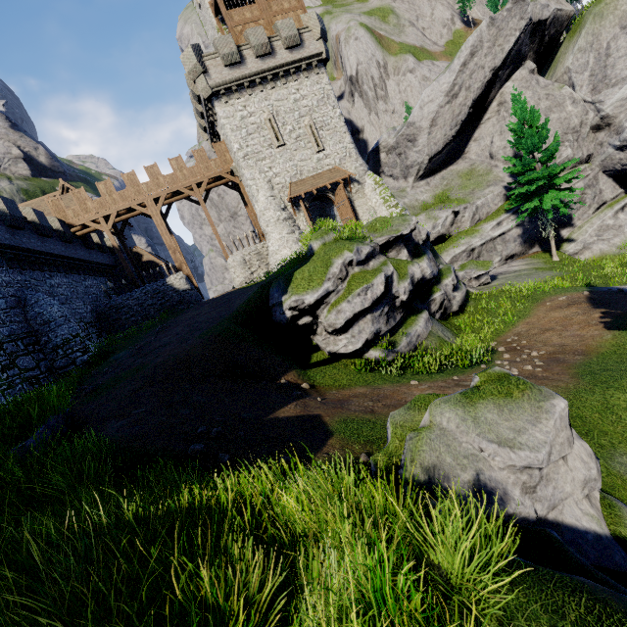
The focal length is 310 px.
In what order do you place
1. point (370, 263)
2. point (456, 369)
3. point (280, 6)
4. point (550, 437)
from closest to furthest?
point (550, 437) → point (456, 369) → point (370, 263) → point (280, 6)

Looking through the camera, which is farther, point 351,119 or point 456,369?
point 351,119

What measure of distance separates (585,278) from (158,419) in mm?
27209

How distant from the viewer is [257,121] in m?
25.2

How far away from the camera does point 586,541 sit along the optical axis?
4848 millimetres

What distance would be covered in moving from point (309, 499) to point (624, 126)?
37.1 meters

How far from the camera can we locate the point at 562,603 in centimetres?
258

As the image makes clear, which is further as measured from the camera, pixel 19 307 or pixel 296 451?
pixel 19 307

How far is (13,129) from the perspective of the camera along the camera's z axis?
241ft

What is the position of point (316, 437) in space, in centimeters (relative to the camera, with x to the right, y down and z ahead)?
(8, 300, 760)

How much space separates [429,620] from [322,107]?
102 feet

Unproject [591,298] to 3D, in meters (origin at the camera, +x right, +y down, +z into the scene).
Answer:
(15.01, -0.82, 16.94)

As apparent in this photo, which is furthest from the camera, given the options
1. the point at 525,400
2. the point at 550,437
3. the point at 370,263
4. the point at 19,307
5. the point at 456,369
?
the point at 19,307

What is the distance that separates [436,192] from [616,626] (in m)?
34.7

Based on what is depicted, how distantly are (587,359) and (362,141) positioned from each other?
49.1 m

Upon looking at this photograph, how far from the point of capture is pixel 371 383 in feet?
40.0

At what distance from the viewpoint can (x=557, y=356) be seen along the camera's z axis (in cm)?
1251

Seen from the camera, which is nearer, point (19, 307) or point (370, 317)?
point (370, 317)

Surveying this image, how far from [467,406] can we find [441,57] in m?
61.3

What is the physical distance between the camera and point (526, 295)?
1991cm

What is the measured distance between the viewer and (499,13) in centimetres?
2664

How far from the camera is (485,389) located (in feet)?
19.5

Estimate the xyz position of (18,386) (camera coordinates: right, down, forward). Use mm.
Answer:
(-13919, 3439, 14773)
